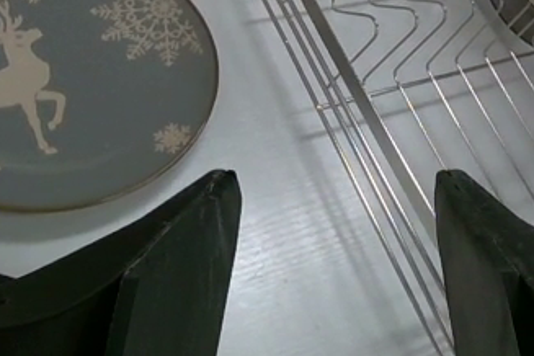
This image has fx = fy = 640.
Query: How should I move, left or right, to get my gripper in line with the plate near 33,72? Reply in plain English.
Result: Measured against the claw, the plate near 33,72 lies left.
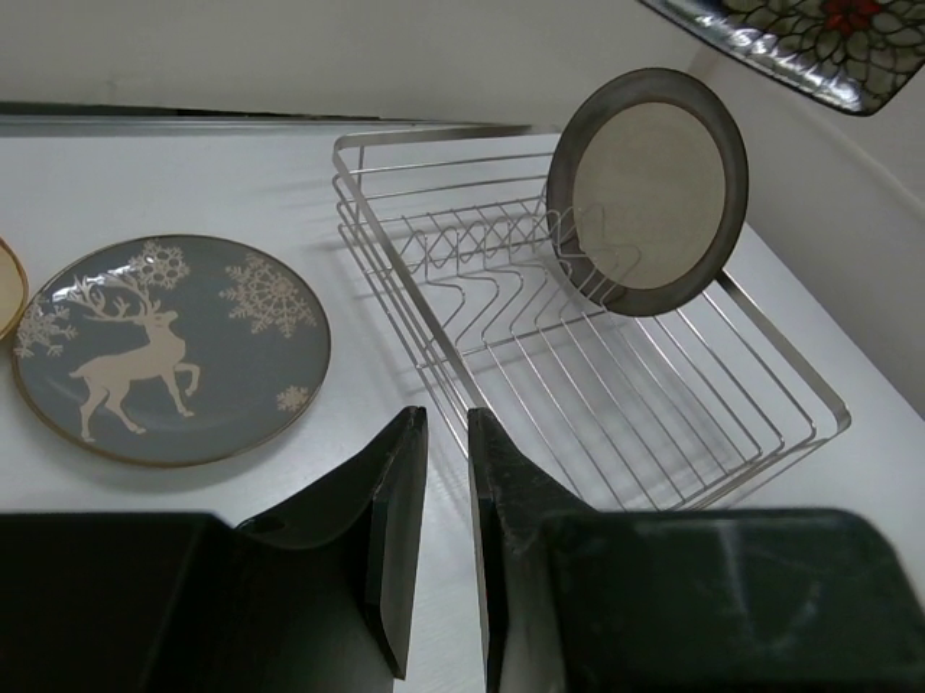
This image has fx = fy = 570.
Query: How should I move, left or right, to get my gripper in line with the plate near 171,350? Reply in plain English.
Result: Measured against the claw, the plate near 171,350 lies left.
